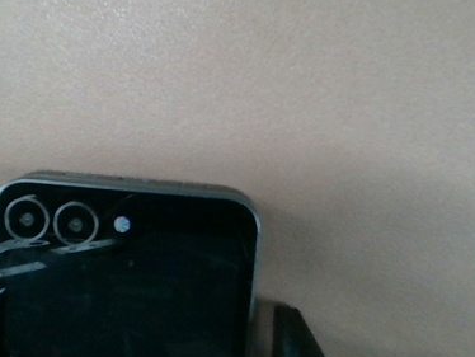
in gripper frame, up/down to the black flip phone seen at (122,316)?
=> 0.6 in up
